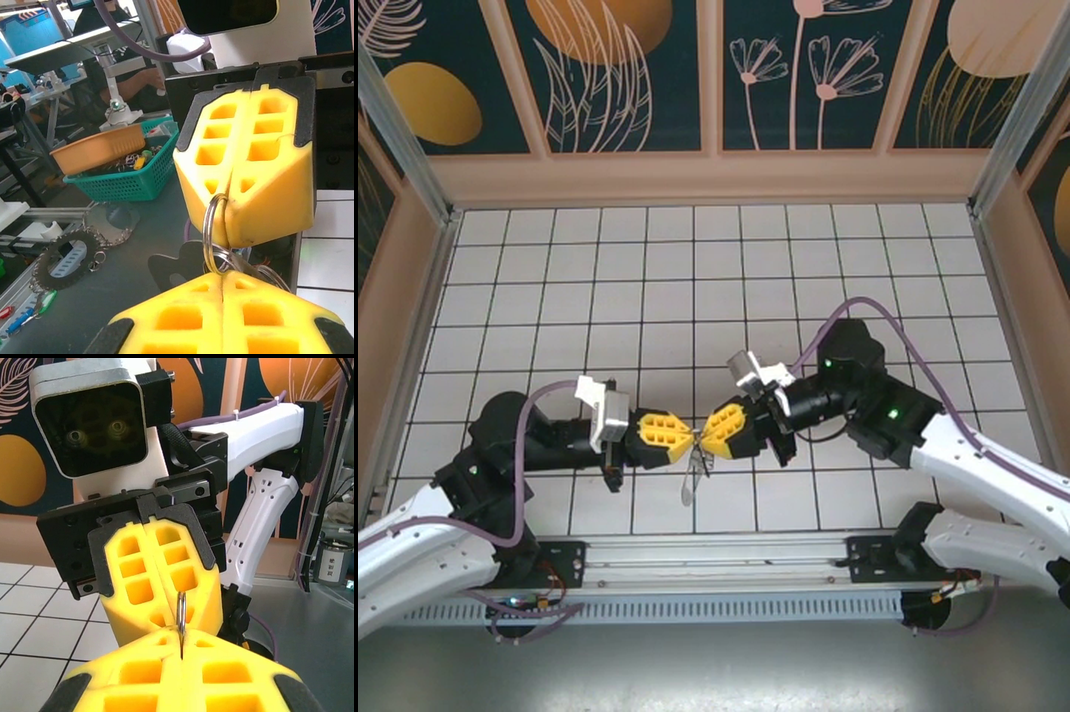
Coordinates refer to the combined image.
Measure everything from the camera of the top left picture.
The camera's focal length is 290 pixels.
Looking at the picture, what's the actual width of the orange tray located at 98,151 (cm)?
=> 7.0 cm wide.
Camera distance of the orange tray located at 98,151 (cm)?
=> That's 67.6 cm.
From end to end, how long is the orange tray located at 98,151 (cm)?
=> 22.8 cm.
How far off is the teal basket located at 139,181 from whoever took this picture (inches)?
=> It's about 26.9 in away.
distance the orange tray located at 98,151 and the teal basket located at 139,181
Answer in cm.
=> That's roughly 11.6 cm.
